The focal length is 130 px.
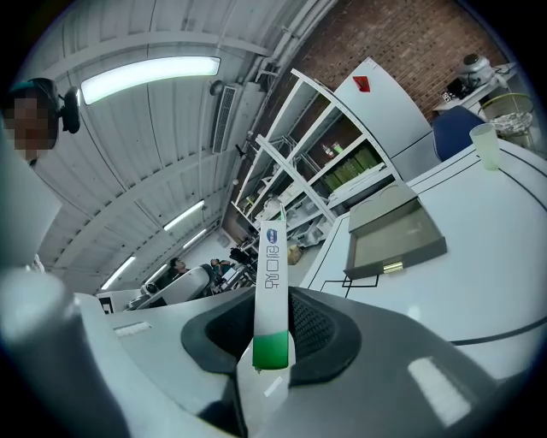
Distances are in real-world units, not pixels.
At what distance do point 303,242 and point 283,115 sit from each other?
75.35 inches

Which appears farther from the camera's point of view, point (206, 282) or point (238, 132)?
point (238, 132)

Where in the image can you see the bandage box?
(271, 283)

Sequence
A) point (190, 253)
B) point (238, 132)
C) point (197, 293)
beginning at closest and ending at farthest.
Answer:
1. point (197, 293)
2. point (238, 132)
3. point (190, 253)

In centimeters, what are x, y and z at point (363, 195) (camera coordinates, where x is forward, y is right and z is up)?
(176.4, 141.2, 40.0)

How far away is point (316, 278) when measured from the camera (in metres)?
0.412

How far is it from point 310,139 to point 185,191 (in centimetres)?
291.4

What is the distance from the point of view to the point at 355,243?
381mm

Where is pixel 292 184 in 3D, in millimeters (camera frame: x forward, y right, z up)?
(1836, 282, 536)

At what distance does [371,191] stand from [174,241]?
5931 mm

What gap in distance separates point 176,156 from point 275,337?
2.655 meters

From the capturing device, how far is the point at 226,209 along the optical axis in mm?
4756

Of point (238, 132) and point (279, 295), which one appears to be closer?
point (279, 295)

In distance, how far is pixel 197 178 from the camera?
272.6cm

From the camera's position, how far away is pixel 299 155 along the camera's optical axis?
1981mm

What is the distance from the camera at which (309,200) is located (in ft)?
5.894

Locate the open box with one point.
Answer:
[394,237]

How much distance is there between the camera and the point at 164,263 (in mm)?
3930

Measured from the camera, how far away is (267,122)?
6.762 ft
